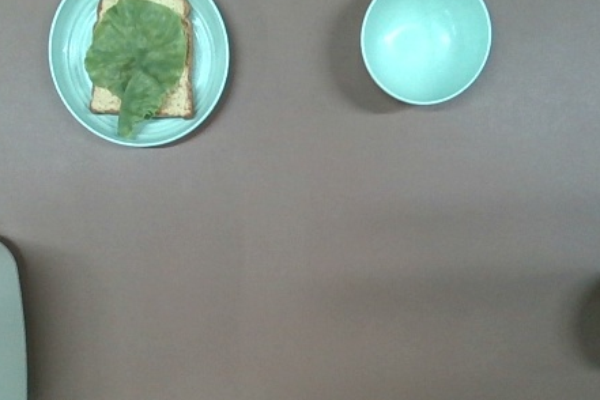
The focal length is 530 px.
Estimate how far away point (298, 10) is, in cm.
59.2
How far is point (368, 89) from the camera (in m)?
0.605
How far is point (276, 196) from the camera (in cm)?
62.5
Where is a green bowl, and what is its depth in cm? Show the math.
Location: (427, 31)
Edge pixels: (361, 36), (490, 36)
Apparent size = 490 - 361 = 129 px
True size ≈ 13.4 cm
Distance = focal length * true size / apparent size = 530 * 13.4 / 129 = 55.1 cm
